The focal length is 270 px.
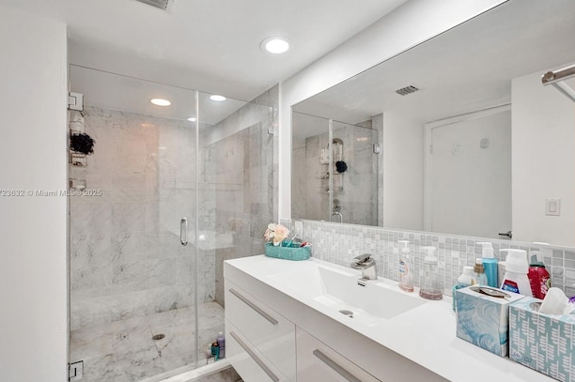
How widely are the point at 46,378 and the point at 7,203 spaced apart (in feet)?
2.89

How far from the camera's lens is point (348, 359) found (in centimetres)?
85

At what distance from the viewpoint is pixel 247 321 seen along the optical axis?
1.44m

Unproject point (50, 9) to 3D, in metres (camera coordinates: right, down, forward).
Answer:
(-1.15, -0.88, 1.28)

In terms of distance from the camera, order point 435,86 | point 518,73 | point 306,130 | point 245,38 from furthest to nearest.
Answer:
point 306,130, point 245,38, point 435,86, point 518,73

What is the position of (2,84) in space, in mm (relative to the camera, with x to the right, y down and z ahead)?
(-1351, -507, 1250)

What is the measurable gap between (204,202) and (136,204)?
547mm

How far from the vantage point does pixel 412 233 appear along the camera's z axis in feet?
4.15

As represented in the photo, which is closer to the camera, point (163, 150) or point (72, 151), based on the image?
point (72, 151)

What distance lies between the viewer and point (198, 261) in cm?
217

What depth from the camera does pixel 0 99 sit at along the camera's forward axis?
1.25 metres

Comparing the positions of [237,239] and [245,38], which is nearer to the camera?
[245,38]

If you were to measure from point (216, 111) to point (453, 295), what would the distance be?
1.96m

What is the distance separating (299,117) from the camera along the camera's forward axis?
6.46ft

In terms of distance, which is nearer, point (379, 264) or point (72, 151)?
point (379, 264)

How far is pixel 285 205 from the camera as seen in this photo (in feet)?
6.88

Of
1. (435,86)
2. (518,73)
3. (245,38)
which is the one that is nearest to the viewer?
(518,73)

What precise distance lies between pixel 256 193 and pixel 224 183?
0.28 metres

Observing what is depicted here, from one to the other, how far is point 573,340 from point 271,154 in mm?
1900

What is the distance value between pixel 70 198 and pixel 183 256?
0.88 m

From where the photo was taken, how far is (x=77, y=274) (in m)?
1.87

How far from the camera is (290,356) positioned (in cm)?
110

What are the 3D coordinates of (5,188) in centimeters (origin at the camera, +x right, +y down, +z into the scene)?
(-134, -1, 125)
